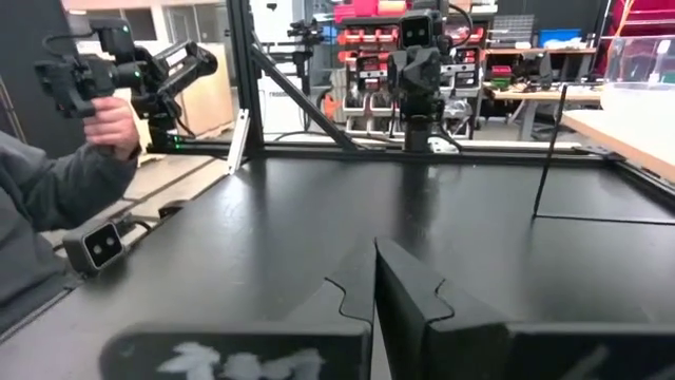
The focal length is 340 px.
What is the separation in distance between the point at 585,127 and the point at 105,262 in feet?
1.83

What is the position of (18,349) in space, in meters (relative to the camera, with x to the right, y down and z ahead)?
(-0.280, 0.137, 0.296)

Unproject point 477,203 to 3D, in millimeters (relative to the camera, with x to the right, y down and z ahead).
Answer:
(213, 17, 524)

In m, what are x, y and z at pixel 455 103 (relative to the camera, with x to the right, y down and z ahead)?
(0.769, -0.583, 2.248)

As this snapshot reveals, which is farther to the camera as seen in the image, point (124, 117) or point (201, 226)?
point (124, 117)

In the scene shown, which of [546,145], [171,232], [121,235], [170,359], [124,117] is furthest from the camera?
[546,145]

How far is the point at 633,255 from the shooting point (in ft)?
1.28

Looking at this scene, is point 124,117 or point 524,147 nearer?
point 124,117

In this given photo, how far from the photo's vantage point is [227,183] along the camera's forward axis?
0.64m

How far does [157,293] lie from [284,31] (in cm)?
370.7

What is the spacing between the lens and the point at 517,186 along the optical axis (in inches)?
22.66

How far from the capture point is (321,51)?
3459mm

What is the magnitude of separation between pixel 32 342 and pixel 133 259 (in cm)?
12.8

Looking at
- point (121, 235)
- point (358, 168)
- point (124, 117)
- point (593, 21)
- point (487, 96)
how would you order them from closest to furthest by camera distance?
1. point (121, 235)
2. point (124, 117)
3. point (358, 168)
4. point (487, 96)
5. point (593, 21)

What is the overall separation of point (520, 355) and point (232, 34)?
0.77m

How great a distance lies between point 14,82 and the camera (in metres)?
2.04

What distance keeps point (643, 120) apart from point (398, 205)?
30.1cm

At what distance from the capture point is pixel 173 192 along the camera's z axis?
2.95m

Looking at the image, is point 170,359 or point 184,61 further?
point 184,61

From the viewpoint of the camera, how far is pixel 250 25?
688 mm

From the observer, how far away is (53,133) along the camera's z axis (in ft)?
7.46

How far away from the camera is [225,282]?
1.216 ft

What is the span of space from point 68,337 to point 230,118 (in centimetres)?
347.3
